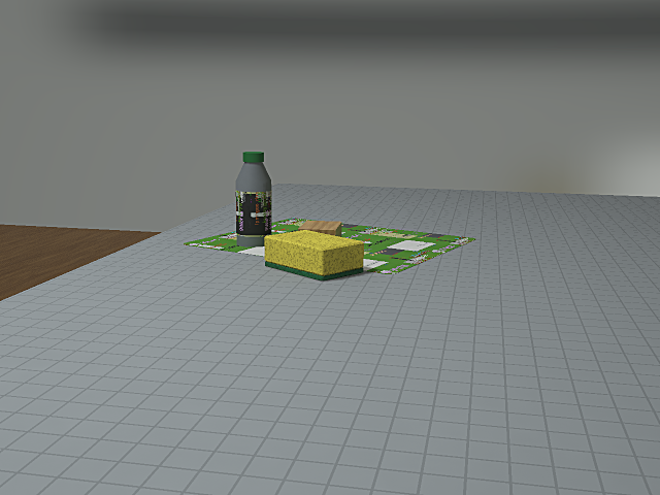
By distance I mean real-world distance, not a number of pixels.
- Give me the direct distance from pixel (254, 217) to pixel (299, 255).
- 186 mm.
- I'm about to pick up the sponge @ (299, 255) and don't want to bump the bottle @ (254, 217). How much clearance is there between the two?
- 99 mm.
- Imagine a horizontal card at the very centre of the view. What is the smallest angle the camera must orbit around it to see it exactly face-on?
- 79°.
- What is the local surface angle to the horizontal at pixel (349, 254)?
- 90°.
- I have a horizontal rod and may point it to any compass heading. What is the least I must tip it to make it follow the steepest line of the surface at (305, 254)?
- 90°.
